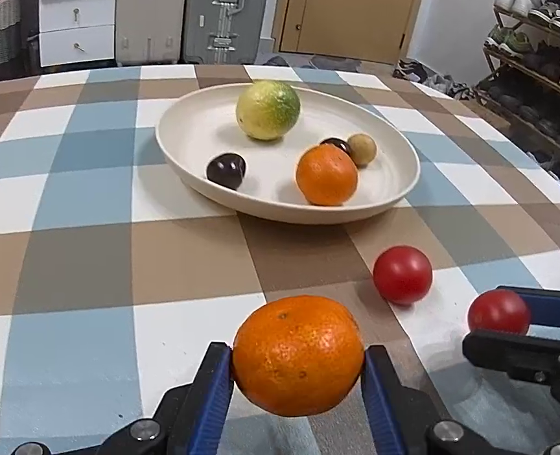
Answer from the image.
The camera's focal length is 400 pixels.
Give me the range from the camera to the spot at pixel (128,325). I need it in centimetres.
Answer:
Depth: 17.3 cm.
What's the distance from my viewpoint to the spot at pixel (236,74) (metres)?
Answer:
The camera is 0.462 m from the spot at pixel (236,74).
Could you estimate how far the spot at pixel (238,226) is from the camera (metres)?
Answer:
0.241 m, roughly.
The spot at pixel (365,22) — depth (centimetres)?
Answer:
I'd estimate 223.3 cm.
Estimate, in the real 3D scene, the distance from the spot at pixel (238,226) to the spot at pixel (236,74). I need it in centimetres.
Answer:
Looks like 29.1 cm.
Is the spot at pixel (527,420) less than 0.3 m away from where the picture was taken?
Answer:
Yep
